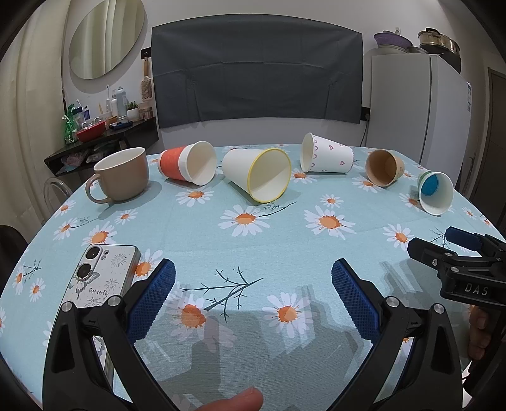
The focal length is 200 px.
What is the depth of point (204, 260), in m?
0.181
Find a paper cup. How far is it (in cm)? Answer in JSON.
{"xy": [262, 173], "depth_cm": 26.7}
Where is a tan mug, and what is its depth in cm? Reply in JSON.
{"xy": [122, 174], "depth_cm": 24.2}
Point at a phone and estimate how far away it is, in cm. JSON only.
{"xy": [104, 271], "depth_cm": 14.3}
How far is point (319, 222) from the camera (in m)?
0.226
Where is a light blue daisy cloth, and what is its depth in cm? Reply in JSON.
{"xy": [253, 310], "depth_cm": 13.7}
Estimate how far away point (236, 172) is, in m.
0.260
